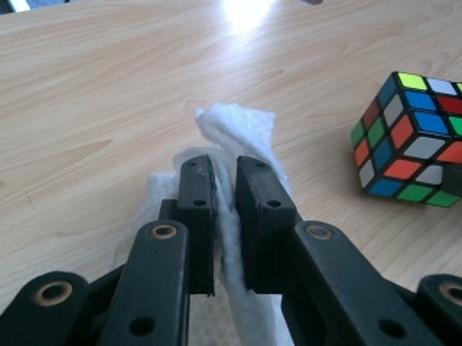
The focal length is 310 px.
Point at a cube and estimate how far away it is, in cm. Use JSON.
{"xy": [426, 129], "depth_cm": 15.9}
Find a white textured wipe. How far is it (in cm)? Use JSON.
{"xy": [237, 126], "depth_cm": 13.2}
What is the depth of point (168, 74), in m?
0.273
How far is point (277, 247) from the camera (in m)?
0.080
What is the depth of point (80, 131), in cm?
22.4
